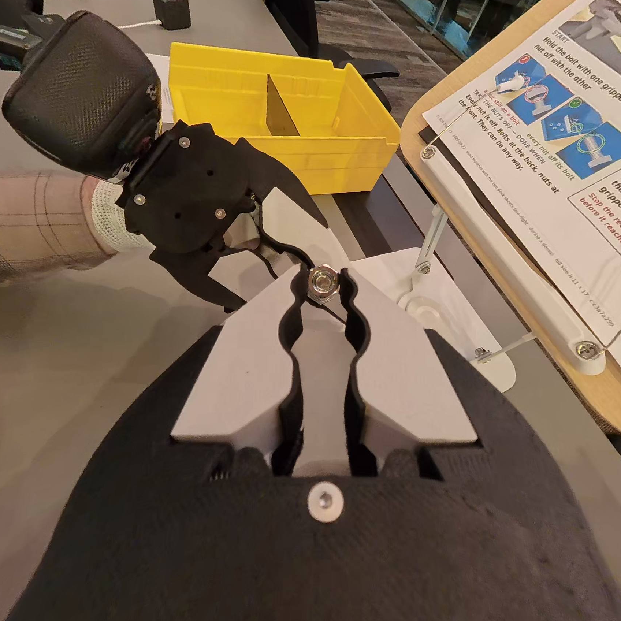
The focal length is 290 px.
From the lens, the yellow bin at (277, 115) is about 46.0 centimeters away.
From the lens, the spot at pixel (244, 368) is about 8.1 centimeters away.
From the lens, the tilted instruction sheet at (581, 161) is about 20.4 centimeters away.
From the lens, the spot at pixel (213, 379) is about 7.8 centimeters away.
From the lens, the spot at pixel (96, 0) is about 73.2 centimeters away.
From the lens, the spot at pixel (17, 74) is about 46.1 centimeters away.
